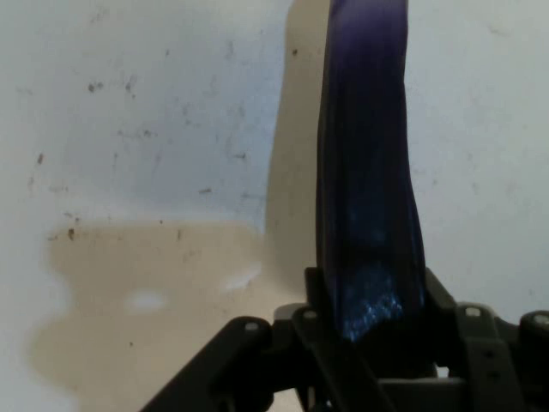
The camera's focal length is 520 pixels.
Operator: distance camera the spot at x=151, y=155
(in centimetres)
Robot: Seen from the camera, the spot at x=151, y=155 lies at a depth of 24.9cm.
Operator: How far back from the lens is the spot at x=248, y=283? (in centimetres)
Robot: The distance between the camera and the spot at x=248, y=283 comes out to 25.7cm.
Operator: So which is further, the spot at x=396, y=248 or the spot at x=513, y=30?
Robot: Measured from the camera, the farther of the spot at x=396, y=248 and the spot at x=513, y=30 is the spot at x=513, y=30.
